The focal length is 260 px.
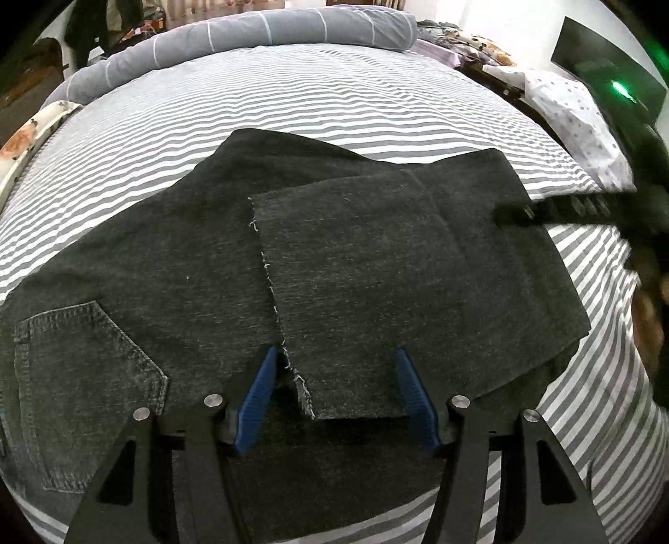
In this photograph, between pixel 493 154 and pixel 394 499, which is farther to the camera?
pixel 493 154

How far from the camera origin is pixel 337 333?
0.126 metres

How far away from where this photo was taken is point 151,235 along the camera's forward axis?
141mm

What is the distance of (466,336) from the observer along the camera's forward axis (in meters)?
0.133

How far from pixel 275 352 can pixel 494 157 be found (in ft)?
0.887

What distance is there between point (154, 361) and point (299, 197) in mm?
134

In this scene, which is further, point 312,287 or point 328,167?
point 328,167

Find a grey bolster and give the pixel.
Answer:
(250, 37)

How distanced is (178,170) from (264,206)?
0.105m

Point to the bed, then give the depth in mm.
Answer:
(334, 104), 268 mm

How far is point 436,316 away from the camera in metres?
0.136

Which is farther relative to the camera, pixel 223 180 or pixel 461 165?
pixel 461 165

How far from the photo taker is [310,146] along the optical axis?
0.193 m

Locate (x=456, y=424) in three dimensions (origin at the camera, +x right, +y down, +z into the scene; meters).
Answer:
(0.038, 0.044, 0.066)

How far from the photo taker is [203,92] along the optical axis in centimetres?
28.6

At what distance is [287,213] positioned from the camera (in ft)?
0.521

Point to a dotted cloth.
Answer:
(573, 112)

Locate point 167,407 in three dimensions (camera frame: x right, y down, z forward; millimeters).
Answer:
(-81, 60, 95)

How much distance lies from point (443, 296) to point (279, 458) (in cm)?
12.4

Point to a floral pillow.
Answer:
[29, 142]

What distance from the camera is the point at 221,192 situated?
0.163 meters

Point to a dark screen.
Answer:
[606,70]

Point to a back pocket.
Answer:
(84, 364)
